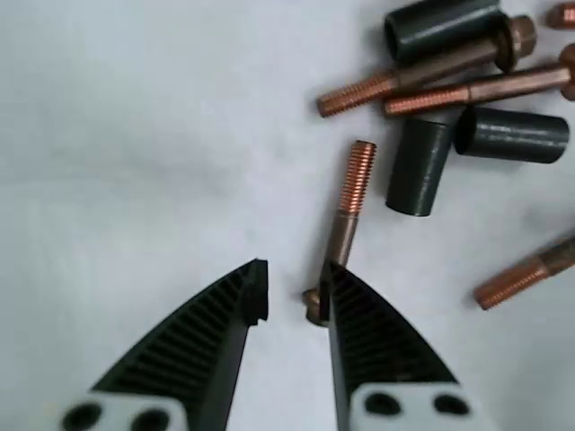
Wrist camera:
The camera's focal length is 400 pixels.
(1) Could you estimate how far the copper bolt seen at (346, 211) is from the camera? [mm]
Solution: I'd say 160 millimeters.
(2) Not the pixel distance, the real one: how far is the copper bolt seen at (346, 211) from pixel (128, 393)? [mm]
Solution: Roughly 105 millimeters.
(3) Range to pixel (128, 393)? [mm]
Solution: Depth: 77 millimeters.
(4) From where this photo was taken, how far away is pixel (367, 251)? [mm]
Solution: 172 millimeters, roughly.
